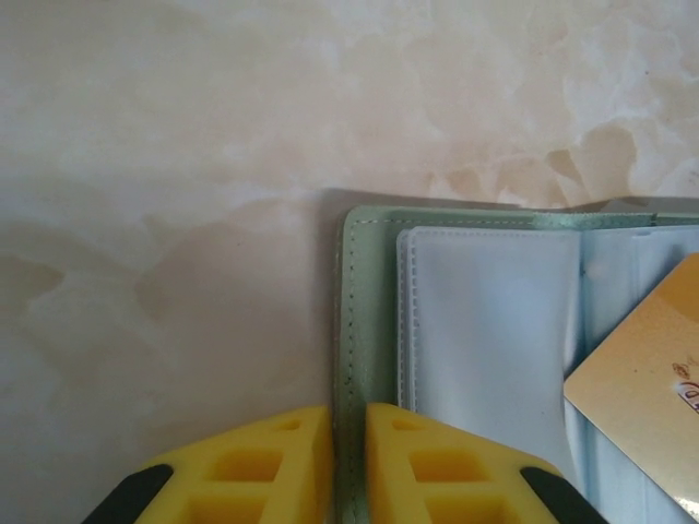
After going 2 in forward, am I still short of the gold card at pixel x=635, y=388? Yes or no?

No

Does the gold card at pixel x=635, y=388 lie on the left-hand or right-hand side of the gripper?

Right

